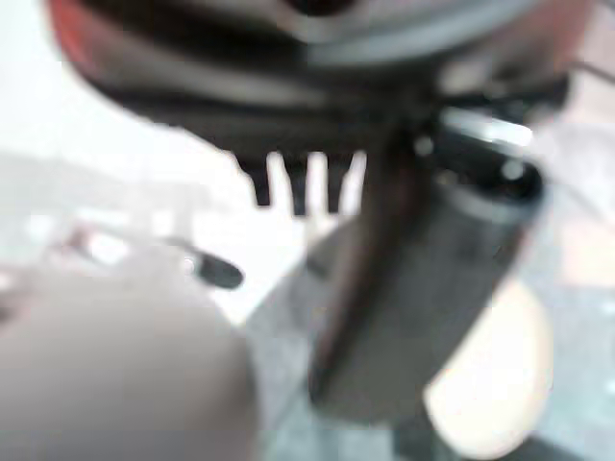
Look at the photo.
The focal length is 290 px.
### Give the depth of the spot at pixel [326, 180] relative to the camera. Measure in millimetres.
130 mm.

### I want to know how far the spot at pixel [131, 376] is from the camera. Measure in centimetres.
10.1 cm.

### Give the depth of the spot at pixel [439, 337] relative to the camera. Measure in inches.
2.7 in.

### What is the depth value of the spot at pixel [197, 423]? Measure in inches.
4.5 in.

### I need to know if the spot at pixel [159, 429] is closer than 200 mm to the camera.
Yes.

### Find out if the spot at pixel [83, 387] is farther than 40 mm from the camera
Yes.

